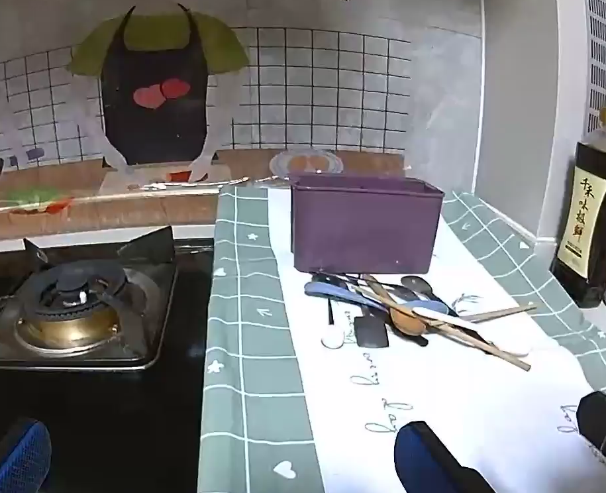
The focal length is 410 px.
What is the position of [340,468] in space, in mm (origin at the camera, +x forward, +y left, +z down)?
(242, -31, 145)

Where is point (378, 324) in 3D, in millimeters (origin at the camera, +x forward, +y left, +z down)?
(407, -79, 77)

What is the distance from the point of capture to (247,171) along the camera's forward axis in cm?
63.6

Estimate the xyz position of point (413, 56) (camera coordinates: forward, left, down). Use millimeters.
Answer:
(603, -192, -311)

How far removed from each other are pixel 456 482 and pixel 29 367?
1.167 feet

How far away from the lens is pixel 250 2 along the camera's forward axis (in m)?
0.530

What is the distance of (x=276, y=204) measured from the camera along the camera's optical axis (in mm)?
625

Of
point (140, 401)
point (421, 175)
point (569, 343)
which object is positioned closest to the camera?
point (140, 401)

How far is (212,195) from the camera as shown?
62.9cm

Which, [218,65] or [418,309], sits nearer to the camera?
[418,309]

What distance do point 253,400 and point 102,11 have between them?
0.579m

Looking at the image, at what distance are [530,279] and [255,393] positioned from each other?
0.420 meters

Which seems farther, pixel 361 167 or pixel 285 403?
pixel 361 167

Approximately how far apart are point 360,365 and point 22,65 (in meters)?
0.646

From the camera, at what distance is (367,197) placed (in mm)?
471

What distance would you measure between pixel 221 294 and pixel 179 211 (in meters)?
0.254

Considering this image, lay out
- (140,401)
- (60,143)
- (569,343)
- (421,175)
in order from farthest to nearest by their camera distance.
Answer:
1. (421,175)
2. (60,143)
3. (569,343)
4. (140,401)

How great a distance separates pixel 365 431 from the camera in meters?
0.275

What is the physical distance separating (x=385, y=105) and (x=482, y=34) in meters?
0.242

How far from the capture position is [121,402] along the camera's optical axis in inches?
10.75

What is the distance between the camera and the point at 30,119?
528 millimetres

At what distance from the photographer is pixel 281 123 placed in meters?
0.616

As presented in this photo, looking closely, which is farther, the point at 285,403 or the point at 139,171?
the point at 139,171
